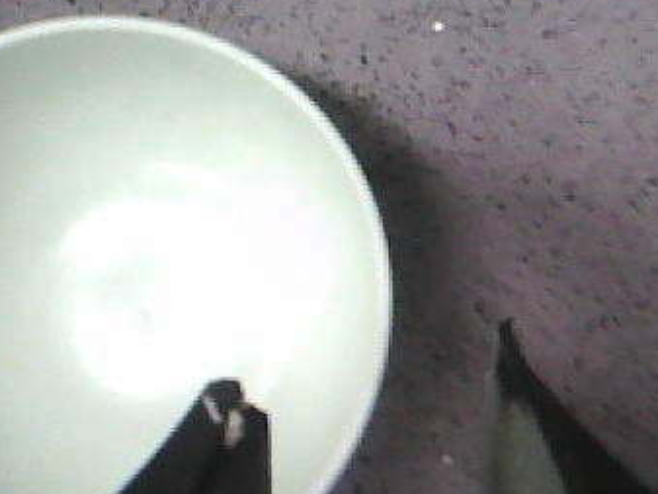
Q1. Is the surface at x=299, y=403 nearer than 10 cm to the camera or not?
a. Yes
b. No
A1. b

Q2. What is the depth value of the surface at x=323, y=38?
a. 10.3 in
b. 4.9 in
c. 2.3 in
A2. a

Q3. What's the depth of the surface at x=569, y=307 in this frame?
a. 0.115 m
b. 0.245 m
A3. b

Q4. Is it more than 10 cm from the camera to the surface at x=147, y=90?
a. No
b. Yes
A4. b

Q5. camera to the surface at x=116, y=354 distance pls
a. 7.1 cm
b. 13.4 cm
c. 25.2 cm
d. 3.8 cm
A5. c

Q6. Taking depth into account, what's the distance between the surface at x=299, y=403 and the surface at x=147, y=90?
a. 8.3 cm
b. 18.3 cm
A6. a

